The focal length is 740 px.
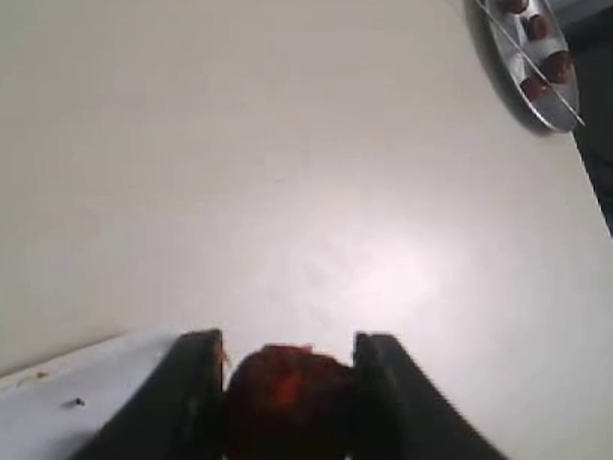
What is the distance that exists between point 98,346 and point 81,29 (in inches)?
6.01

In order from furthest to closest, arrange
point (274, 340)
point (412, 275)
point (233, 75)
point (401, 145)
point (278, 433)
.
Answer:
point (401, 145), point (412, 275), point (233, 75), point (274, 340), point (278, 433)

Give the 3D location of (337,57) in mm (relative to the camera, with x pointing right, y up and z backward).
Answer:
(22, 122, -518)

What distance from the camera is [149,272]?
34.5 cm

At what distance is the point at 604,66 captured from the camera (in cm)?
332.8

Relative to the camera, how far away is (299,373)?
0.115 meters

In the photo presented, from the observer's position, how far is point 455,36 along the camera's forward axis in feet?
2.232

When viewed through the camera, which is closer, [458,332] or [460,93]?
[458,332]

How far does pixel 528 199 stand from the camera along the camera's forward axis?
2.315ft

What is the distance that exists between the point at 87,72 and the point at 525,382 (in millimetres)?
423

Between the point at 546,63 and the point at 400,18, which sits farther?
the point at 546,63

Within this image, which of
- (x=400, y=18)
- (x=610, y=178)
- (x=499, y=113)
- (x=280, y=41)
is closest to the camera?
(x=280, y=41)

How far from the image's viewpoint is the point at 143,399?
93mm

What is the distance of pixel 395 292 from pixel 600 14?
102.6 cm

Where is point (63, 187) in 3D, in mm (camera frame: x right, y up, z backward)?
(-106, 19, -321)

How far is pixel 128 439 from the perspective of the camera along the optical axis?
84mm

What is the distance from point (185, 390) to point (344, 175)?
0.398m

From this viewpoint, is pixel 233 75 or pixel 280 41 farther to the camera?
pixel 280 41

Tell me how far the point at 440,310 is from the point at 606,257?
1.217ft

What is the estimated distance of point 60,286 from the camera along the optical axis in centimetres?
30.8

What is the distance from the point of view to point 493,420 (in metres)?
0.548

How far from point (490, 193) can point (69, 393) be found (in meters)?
0.443

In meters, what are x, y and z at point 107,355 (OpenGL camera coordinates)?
(-0.082, -0.052, -0.308)
